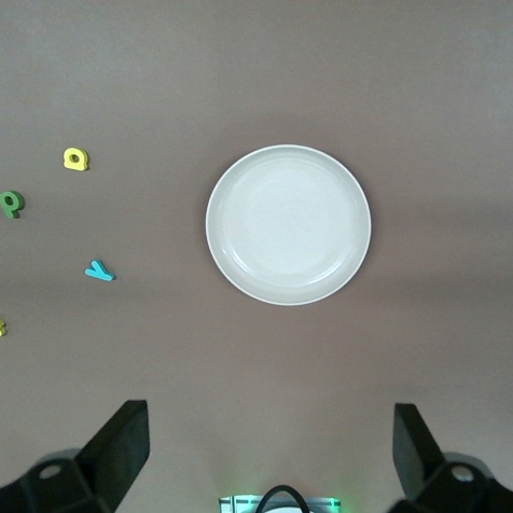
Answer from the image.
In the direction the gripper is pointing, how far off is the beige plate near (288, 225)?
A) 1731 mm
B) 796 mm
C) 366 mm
C
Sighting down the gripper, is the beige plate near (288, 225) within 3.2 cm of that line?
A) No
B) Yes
A
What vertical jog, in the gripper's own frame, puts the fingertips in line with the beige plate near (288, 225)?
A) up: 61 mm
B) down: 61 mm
A
